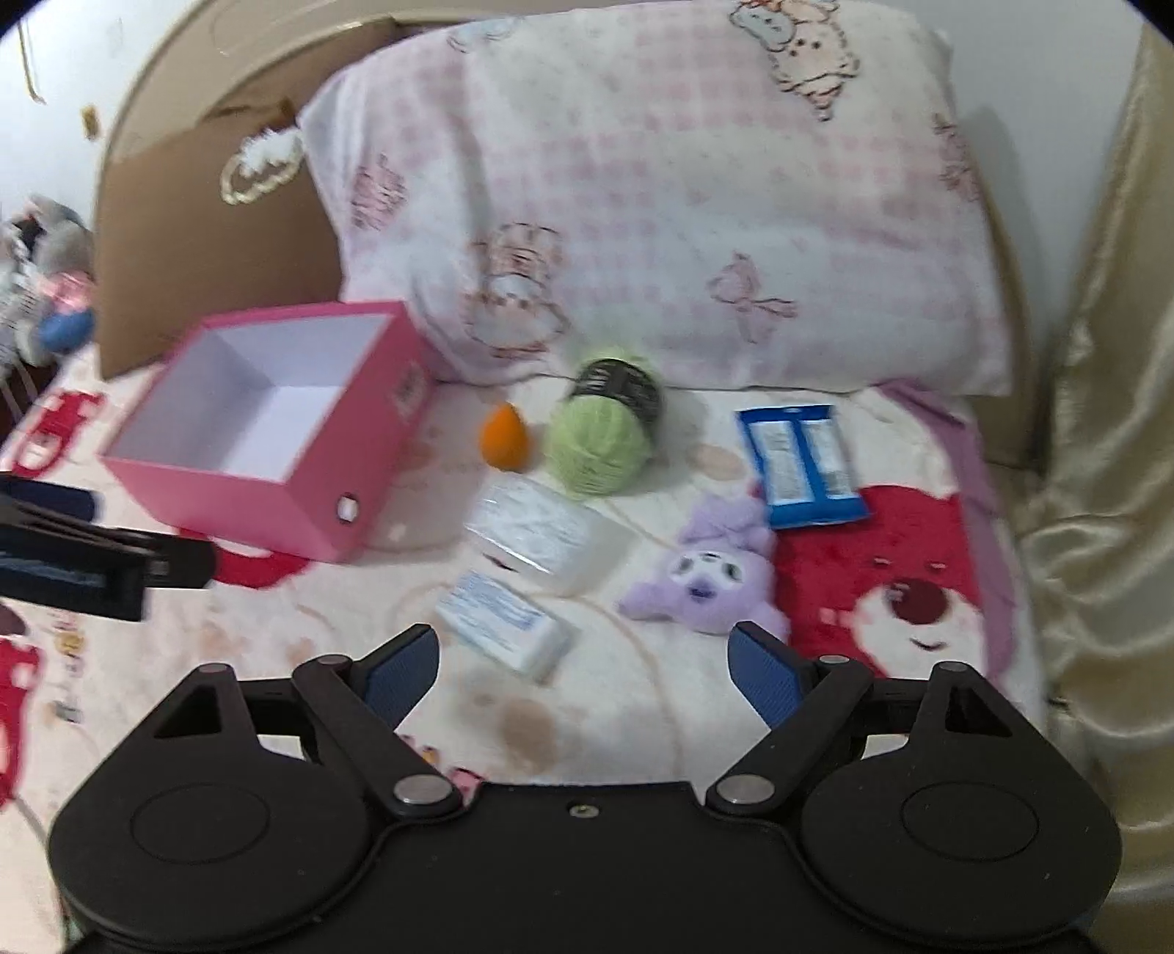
Of the two upright gridlines in a rule-of-thirds overlay, which one, left or right, is closer to the blue wrapper @ (804, 463)? Right.
Should I tell a person facing the camera to turn to their right from the blue wrapper @ (804, 463) to find the orange sponge @ (503, 435)? Yes.
Is a rightward move in the image the correct choice for getting from the orange sponge @ (503, 435) to the purple plush @ (705, 577)? Yes.
